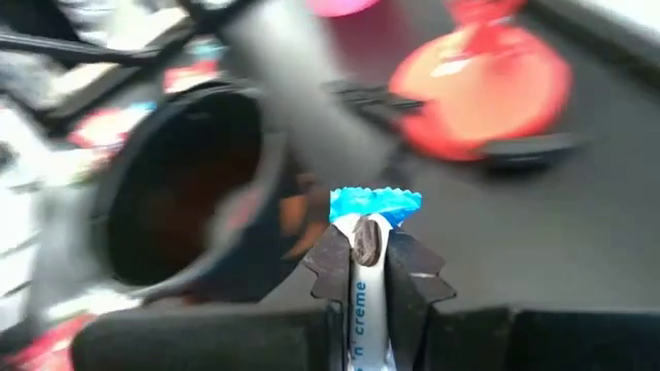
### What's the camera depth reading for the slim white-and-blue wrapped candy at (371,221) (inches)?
3.7 inches

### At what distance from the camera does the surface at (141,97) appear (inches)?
22.9 inches

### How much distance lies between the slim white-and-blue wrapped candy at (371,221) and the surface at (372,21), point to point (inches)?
16.8 inches

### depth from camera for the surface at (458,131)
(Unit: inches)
11.3 inches

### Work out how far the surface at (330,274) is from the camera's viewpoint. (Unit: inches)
2.7 inches

